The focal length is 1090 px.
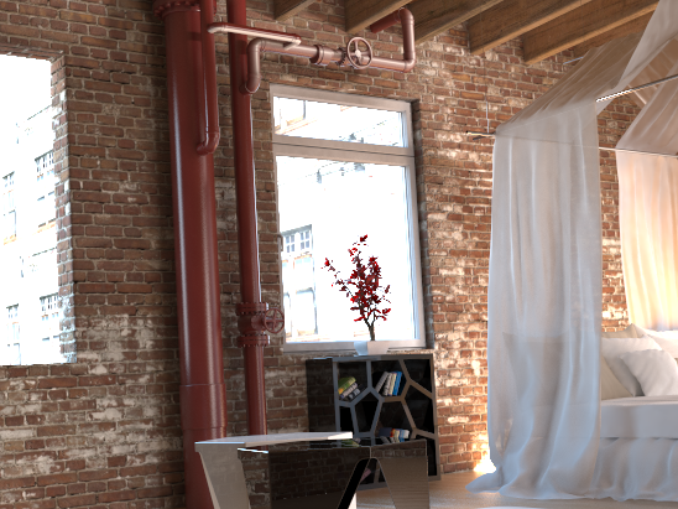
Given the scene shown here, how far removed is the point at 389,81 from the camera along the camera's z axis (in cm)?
780

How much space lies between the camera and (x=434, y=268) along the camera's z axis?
25.7 feet

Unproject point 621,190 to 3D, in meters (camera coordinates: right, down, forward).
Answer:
(1.83, -0.41, 7.17)

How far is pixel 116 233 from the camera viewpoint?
6.38 meters

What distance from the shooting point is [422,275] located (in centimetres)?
787

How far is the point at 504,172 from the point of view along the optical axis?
6.37m

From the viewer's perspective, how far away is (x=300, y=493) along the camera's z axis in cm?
323

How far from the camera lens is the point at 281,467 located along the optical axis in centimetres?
325

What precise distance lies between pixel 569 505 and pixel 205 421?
2089 mm

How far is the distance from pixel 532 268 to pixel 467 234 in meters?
1.91

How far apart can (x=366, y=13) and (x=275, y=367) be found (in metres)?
2.47

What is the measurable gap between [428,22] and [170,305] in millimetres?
2844

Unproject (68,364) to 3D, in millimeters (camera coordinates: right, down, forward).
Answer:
(-1523, 622, 6098)

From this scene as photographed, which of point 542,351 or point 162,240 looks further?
point 162,240

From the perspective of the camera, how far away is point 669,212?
747 centimetres

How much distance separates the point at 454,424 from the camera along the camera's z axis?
7.76 m

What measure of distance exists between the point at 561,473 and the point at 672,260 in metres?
2.29

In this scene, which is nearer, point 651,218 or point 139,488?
point 139,488

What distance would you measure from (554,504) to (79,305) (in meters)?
2.84

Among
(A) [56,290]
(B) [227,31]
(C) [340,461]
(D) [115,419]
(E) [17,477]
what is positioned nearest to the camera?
(C) [340,461]

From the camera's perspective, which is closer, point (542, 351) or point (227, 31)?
point (542, 351)

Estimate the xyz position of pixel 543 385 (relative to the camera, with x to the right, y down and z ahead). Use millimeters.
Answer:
(1136, 728, 6050)

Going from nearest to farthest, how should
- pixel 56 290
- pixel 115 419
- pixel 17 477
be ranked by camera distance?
pixel 17 477 → pixel 115 419 → pixel 56 290
